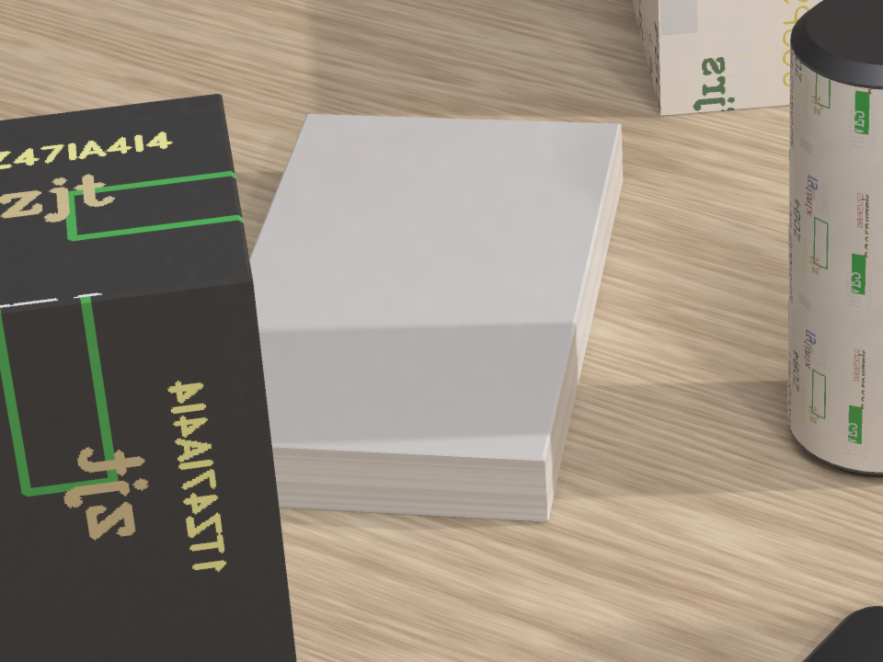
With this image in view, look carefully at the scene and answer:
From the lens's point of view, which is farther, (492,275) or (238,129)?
(238,129)

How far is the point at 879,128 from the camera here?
0.780 metres

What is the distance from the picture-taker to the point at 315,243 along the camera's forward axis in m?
0.926

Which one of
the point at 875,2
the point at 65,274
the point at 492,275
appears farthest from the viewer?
the point at 492,275

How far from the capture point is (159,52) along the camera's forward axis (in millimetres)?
1083

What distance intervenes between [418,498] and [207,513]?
0.280 metres

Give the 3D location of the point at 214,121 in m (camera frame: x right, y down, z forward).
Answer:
(-0.044, -0.041, 0.585)

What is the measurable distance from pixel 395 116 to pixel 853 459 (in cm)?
25.8

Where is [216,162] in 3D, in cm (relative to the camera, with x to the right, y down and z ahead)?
(-4.3, -3.2, 57.2)

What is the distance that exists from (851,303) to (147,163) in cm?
29.4

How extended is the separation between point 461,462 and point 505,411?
0.023 meters

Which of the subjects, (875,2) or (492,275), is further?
(492,275)

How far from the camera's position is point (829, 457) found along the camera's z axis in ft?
2.778

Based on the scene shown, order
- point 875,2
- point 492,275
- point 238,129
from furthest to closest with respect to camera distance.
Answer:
1. point 238,129
2. point 492,275
3. point 875,2

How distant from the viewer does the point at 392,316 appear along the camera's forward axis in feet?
2.920

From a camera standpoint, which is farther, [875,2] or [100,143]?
[875,2]

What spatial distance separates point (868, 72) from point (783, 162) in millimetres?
220

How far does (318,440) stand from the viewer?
0.840 meters

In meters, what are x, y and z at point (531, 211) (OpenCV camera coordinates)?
(0.028, -0.038, 0.934)

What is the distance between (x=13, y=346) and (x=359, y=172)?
0.428m

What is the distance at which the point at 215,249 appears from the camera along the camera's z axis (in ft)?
1.791

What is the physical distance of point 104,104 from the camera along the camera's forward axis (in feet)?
3.458

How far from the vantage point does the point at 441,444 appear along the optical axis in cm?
83.5
